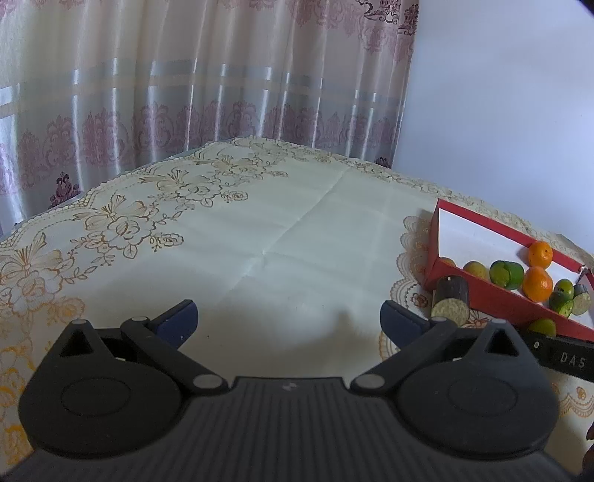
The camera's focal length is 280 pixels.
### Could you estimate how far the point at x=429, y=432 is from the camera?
about 3.9 cm

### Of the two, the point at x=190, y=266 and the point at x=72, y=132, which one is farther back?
the point at x=72, y=132

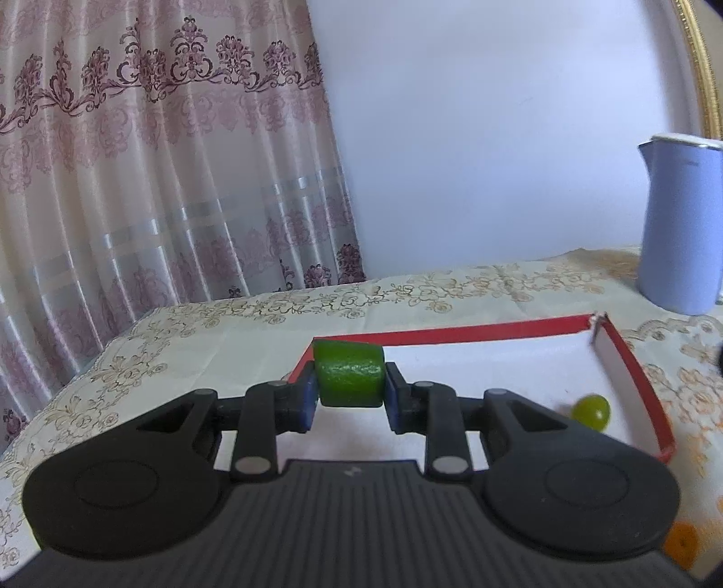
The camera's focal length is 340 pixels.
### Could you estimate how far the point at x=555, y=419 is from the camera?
about 7.1 cm

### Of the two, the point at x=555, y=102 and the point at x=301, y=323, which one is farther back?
the point at x=555, y=102

